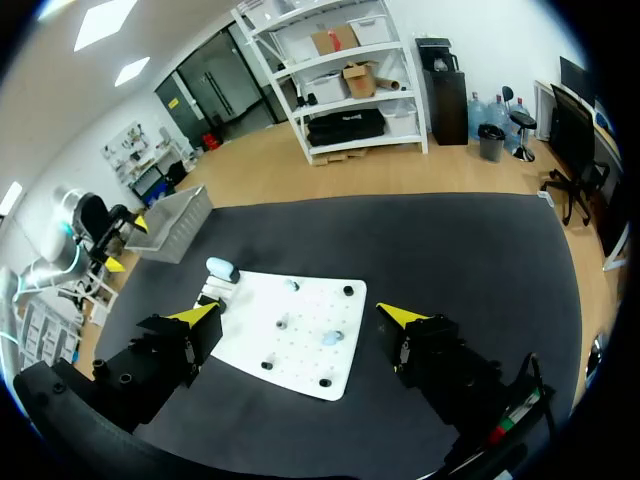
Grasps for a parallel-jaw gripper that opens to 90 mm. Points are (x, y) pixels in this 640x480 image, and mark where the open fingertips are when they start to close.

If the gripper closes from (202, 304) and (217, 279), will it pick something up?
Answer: No

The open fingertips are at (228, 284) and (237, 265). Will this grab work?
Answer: Yes

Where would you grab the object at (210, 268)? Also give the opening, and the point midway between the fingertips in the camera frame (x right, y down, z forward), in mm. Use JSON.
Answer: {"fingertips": [[218, 287], [234, 260]], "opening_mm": 58, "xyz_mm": [-139, 70, 349]}

